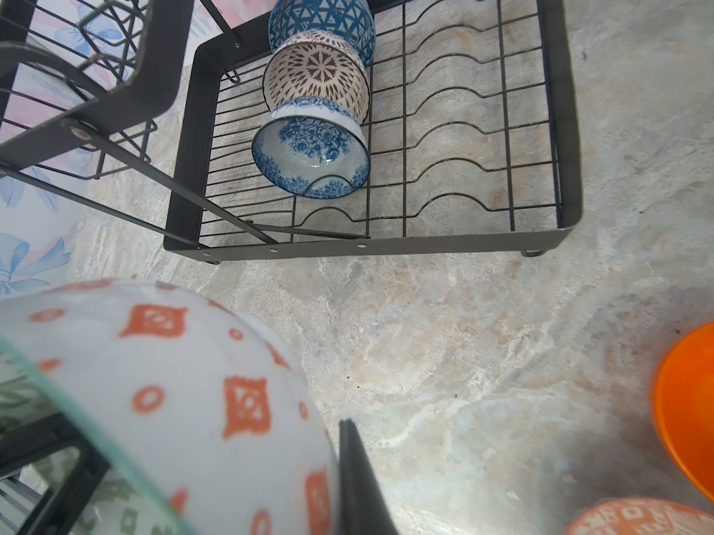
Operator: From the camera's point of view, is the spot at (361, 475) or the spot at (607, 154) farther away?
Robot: the spot at (607, 154)
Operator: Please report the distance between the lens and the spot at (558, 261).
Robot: 0.280m
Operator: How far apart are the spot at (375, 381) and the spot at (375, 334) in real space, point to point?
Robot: 0.044m
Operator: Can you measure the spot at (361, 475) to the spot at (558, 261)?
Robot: 0.276m
